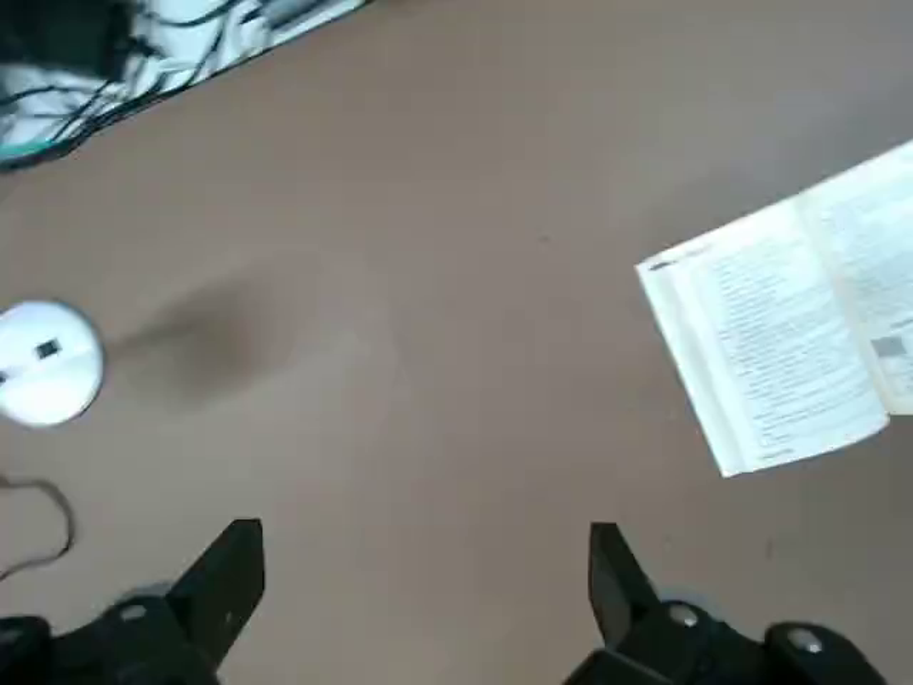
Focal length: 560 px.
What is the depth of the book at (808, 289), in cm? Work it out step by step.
Actual span: about 24.6 cm
Edges: (773, 206), (870, 436)
Apparent span = sqrt((870 - 773)^2 + (436 - 206)^2) = 250 px
Depth = focal length * actual span / apparent span = 560 * 24.6 / 250 = 55.1 cm
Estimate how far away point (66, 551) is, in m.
0.640
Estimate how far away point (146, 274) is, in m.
0.614
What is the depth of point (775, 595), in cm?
57.5
